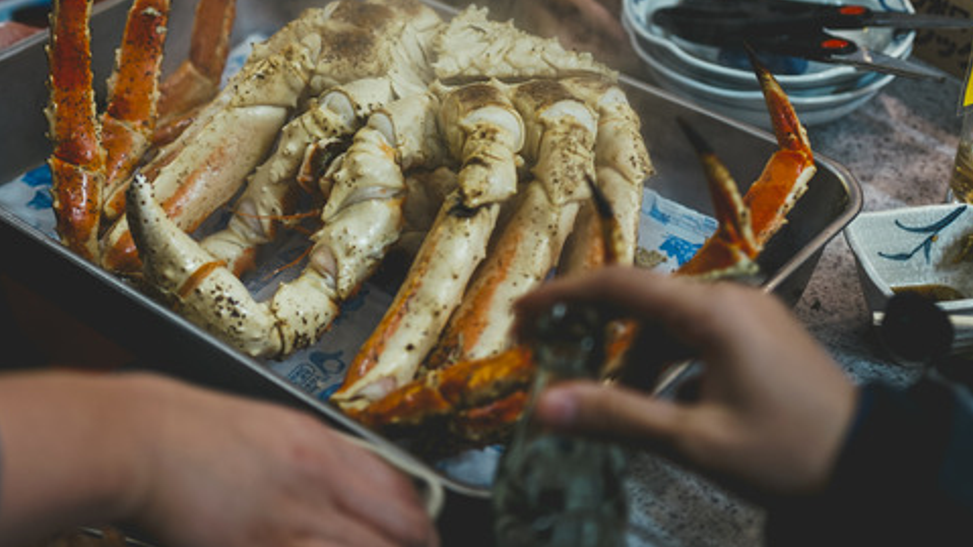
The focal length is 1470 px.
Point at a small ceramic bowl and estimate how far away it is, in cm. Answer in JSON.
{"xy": [937, 263], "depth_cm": 75.6}
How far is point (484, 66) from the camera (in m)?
0.828
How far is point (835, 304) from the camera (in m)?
0.779
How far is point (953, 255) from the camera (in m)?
0.753
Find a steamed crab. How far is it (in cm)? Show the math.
Pixel: (366, 179)
Endpoints: (49, 118), (756, 247)
Span in the image = √((756 - 49)² + (247 - 118)²) = 719 px
Real span ≈ 37.5 cm
Depth = focal length · real span / span in the image = 1470 · 37.5 / 719 = 76.7 cm
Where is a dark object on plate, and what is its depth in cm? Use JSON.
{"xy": [783, 19], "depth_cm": 85.4}
